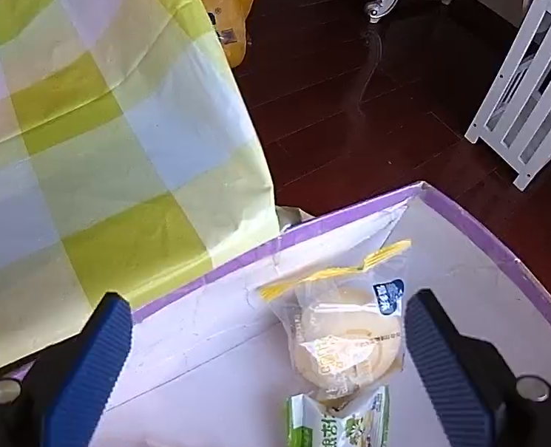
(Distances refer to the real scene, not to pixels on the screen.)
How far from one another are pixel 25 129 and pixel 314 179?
840 millimetres

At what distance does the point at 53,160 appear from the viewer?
0.689 ft

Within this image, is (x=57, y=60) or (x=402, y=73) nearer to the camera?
(x=57, y=60)

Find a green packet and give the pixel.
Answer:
(334, 429)

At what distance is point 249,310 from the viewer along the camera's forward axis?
0.276 metres

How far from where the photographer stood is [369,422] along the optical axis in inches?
10.43

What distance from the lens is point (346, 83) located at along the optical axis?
122.7 centimetres

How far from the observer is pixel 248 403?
0.291 m

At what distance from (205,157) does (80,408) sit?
15.3 cm

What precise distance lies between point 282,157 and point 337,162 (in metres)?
0.132

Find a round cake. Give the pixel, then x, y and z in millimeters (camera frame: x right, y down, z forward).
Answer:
(346,340), at (43, 71, 268)

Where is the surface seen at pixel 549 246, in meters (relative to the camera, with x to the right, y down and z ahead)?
(0.688, 0.071, 0.999)

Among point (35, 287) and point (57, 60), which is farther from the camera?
point (57, 60)

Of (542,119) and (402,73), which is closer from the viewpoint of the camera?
(542,119)

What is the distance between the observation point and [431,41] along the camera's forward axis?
1.418m

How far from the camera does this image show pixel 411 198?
0.268m

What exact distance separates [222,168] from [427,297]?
13.2 centimetres

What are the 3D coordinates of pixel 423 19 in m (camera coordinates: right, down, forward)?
(0.552, -0.743, 1.500)

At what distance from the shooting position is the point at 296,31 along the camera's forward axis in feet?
4.388
